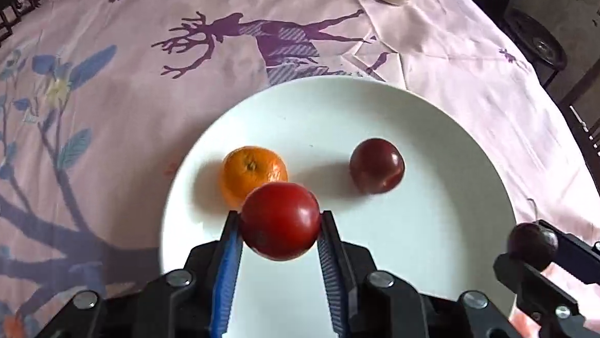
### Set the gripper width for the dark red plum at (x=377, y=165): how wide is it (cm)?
3.9 centimetres

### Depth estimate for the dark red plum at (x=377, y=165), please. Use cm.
20.4 centimetres

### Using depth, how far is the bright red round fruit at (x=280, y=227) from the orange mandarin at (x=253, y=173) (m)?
0.090 metres

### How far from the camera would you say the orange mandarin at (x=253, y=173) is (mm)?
193 millimetres

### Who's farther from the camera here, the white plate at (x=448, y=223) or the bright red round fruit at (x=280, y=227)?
the white plate

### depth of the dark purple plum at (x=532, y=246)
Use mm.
112 millimetres

